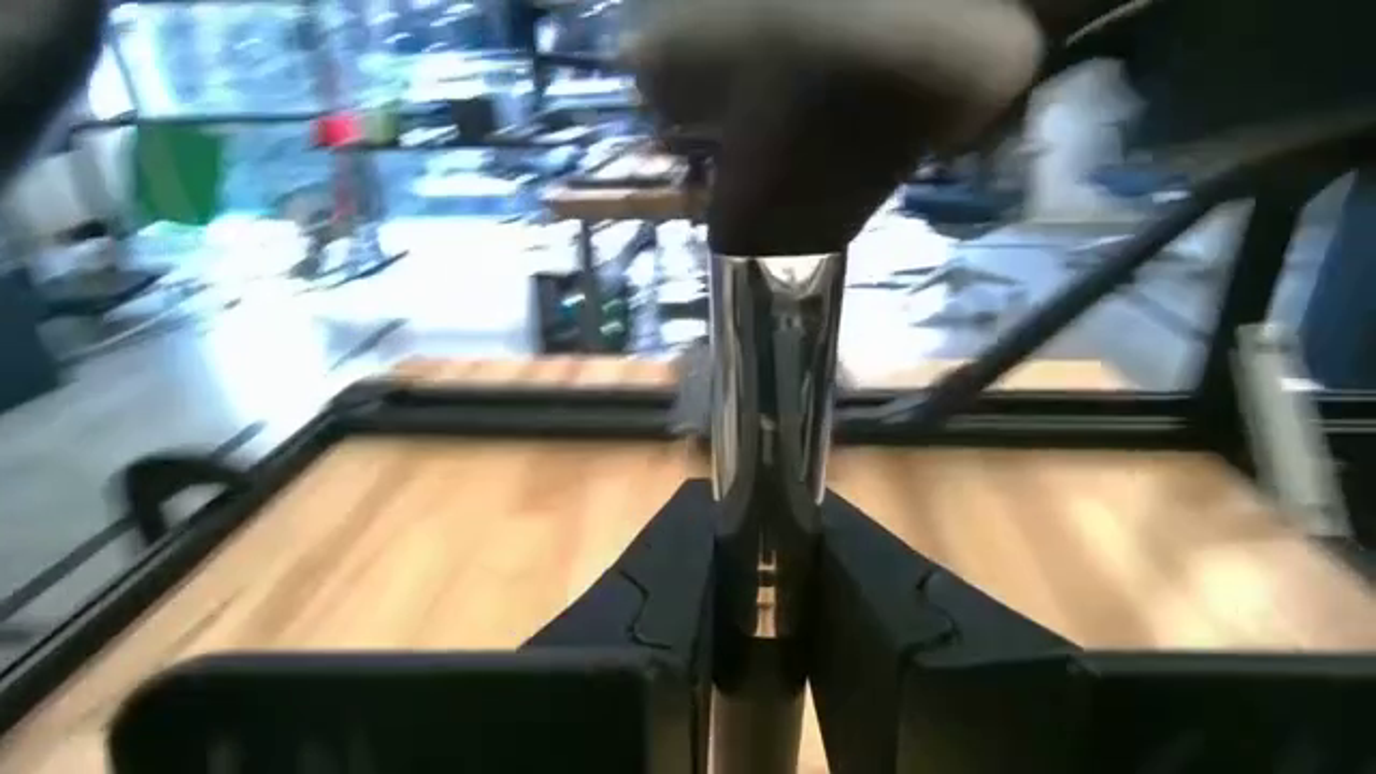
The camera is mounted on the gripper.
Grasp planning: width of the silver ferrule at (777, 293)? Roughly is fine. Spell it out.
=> thirteen millimetres
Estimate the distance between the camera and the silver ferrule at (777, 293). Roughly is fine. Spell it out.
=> seventy-two millimetres
